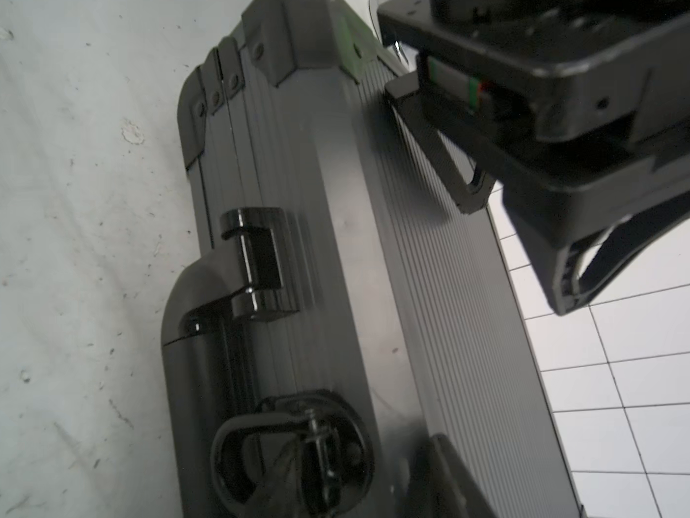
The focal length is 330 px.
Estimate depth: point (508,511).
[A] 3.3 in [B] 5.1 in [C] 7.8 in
[B]
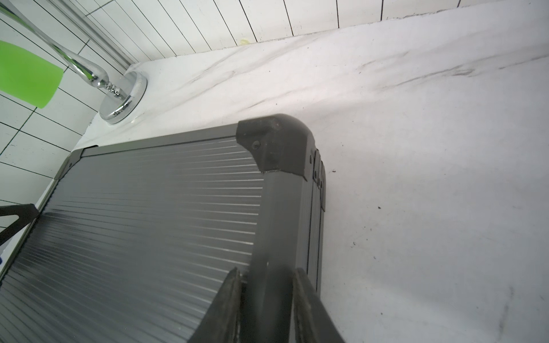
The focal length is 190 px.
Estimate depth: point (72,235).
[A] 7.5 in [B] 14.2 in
[A]
